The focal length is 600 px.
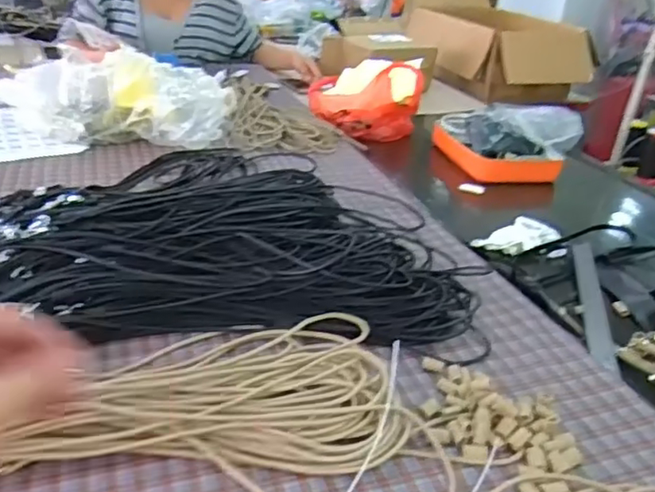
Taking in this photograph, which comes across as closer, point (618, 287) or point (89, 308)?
point (89, 308)

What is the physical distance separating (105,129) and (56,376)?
884 mm

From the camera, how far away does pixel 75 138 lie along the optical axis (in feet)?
3.651

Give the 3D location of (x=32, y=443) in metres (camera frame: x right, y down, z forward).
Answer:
(-0.235, 0.156, 0.470)

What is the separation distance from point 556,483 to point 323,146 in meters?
0.846

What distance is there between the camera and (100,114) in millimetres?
1108

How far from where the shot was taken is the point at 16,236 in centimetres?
71.1

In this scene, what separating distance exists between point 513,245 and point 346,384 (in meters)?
0.476

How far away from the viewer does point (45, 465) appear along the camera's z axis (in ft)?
1.533

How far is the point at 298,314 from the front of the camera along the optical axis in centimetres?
65.3

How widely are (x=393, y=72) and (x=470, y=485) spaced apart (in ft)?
3.423

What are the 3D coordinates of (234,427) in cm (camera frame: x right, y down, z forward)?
(-7.7, 14.9, 49.1)

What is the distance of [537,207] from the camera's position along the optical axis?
1283mm

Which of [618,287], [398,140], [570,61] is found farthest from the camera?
[570,61]

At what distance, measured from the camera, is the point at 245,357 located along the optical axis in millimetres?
602

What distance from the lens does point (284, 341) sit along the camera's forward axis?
62.4 centimetres

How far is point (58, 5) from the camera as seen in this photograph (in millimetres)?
2386

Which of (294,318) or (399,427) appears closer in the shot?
(399,427)

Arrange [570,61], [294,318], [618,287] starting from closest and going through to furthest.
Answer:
[294,318] < [618,287] < [570,61]

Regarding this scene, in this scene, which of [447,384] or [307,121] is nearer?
[447,384]

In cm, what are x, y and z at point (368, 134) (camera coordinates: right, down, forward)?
(9.2, -25.1, 136.3)

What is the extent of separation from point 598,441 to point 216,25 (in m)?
1.653

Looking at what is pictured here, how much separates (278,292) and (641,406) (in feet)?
1.214
